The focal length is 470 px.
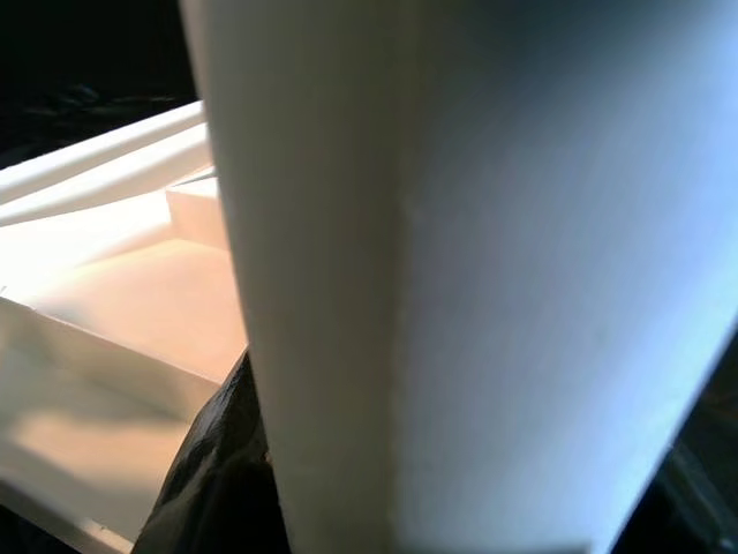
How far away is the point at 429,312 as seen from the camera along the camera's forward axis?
5.1 centimetres

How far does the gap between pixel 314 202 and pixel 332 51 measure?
1.4 cm

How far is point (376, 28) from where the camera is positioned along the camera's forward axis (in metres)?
0.040

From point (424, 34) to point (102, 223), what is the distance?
30.7cm

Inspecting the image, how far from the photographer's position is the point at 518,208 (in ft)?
0.152

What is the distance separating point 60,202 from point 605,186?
1.114 ft

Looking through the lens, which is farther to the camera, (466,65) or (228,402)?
(228,402)

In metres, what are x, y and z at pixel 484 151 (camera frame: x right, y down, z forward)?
(0.011, -0.011, 0.044)

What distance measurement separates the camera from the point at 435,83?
0.138 feet

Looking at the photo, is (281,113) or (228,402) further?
(228,402)

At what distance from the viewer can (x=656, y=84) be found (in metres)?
0.042

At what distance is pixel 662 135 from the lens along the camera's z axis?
0.044 m

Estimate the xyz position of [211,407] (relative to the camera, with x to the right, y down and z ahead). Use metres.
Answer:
(-0.023, 0.020, 0.068)

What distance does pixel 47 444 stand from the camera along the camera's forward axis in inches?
7.11

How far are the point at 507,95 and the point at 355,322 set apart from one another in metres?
0.028

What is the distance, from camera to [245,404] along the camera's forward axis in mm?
66

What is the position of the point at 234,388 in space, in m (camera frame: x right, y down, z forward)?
(-0.020, 0.017, 0.068)

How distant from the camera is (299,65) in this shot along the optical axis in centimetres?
4.3
